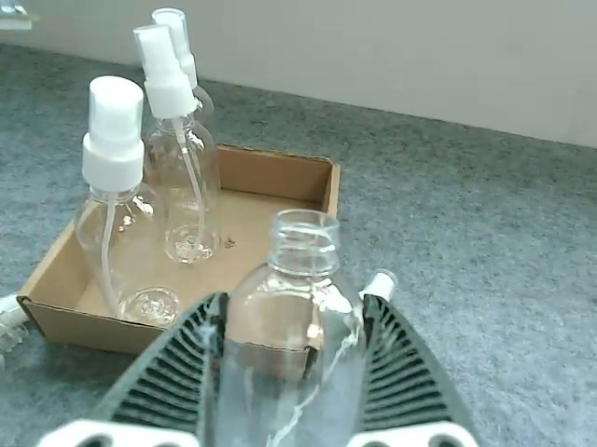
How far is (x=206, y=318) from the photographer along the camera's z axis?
0.11 m

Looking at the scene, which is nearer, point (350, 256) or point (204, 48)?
point (350, 256)

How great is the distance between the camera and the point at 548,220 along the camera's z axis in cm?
35.5

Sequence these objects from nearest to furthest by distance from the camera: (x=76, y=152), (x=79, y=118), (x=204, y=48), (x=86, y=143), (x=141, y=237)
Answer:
1. (x=86, y=143)
2. (x=141, y=237)
3. (x=76, y=152)
4. (x=79, y=118)
5. (x=204, y=48)

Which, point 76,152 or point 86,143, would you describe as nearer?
point 86,143

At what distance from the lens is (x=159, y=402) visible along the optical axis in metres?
0.08

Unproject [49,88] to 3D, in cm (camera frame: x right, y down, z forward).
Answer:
(-26.0, -13.6, 42.2)

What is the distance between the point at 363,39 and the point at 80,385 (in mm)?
373

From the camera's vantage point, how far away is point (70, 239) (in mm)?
239

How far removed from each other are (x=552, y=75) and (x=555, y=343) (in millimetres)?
271

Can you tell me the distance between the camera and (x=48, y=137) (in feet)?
1.21

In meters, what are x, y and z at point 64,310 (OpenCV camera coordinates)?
(-0.122, 0.043, 0.212)

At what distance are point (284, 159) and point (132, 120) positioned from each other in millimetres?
166

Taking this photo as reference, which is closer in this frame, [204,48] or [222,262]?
[222,262]

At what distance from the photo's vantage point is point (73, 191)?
12.72 inches

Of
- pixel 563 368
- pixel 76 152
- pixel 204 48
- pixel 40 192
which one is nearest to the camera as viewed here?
pixel 563 368

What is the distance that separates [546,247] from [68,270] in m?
0.34

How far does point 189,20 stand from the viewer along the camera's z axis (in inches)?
17.08

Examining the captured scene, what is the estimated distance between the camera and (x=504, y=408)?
0.772ft

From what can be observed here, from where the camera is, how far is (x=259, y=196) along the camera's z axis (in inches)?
13.33

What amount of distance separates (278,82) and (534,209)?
0.939 ft

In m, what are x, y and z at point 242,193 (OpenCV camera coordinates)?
(-0.054, -0.025, 0.340)

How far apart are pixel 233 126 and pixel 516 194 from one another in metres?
0.27
